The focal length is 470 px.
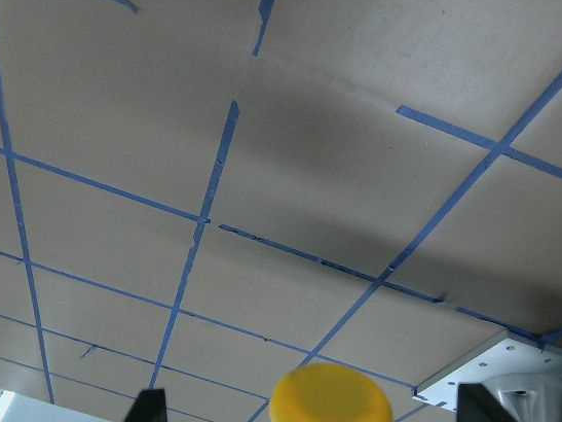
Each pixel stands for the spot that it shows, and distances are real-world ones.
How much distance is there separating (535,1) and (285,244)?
14.23 inches

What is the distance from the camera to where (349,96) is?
1.397 feet

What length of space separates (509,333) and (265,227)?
1.191ft

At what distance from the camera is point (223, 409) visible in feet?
3.49

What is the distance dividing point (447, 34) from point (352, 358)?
558 mm

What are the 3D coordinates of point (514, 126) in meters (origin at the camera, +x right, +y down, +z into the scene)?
(0.204, -0.074, 0.419)

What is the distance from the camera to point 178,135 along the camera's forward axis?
49.3 cm

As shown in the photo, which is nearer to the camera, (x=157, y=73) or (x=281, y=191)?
(x=157, y=73)

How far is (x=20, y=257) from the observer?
2.390ft

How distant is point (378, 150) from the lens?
463 mm

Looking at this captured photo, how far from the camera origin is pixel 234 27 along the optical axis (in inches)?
15.62

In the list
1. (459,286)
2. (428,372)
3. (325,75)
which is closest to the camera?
(325,75)

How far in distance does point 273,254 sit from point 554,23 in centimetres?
38.6

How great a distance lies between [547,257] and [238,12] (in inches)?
16.52

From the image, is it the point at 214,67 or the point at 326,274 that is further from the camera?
the point at 326,274

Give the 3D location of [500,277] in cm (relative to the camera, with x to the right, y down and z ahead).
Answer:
(26.3, 7.9, 56.8)

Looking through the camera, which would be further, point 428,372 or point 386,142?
point 428,372

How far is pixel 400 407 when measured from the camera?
0.89 meters

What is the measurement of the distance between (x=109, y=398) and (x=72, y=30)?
98.1cm

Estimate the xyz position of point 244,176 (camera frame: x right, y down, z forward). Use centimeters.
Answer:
(-4.0, -3.8, 51.9)

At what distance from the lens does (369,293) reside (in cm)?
63.9

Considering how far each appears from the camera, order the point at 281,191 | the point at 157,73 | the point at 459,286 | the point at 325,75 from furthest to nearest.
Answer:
1. the point at 459,286
2. the point at 281,191
3. the point at 157,73
4. the point at 325,75

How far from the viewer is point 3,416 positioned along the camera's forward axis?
5.372ft
